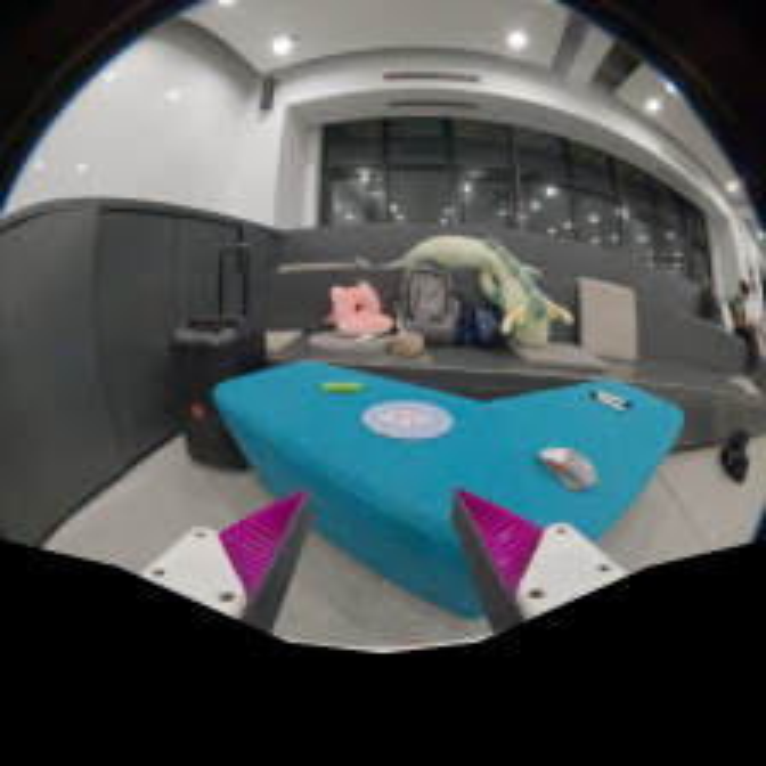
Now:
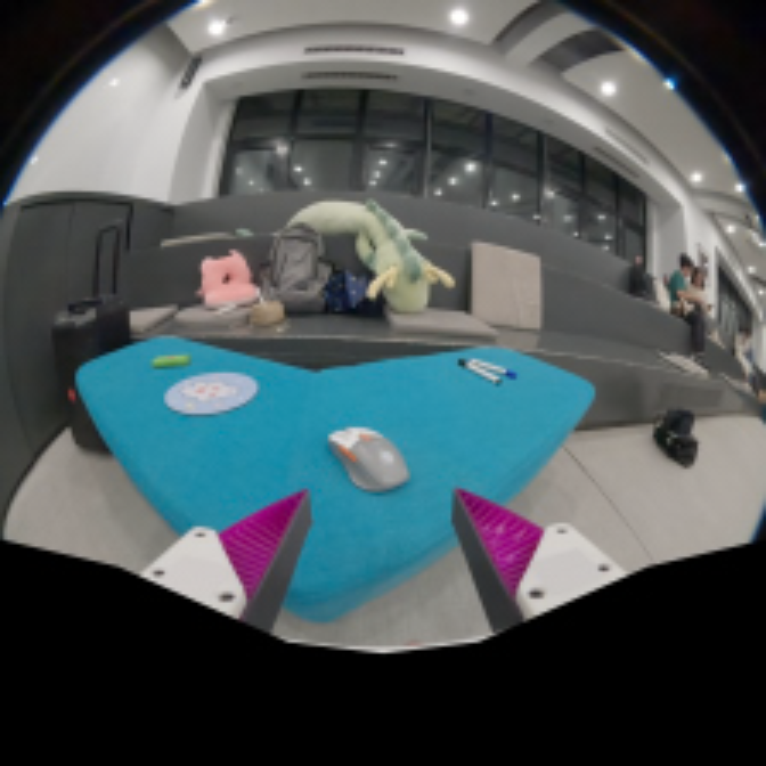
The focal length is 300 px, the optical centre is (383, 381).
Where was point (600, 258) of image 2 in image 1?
[676, 284]
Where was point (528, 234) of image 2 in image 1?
[618, 264]
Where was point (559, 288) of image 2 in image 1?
[649, 319]
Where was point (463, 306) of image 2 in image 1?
[573, 339]
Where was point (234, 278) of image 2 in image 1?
[365, 308]
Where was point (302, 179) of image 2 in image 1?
[398, 209]
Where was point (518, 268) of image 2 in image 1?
[617, 302]
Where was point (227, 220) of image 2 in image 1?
[339, 249]
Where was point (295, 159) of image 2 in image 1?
[392, 189]
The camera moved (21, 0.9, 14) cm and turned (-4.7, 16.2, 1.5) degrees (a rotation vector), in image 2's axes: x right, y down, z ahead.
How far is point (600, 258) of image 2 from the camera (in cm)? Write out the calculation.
In image 1: (676, 284)
Lens distortion: too large to triangulate
Depth by eye ≈ 214.5 cm
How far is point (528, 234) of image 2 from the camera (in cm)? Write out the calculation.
In image 1: (618, 264)
Lens distortion: too large to triangulate
Depth by eye ≈ 202.1 cm
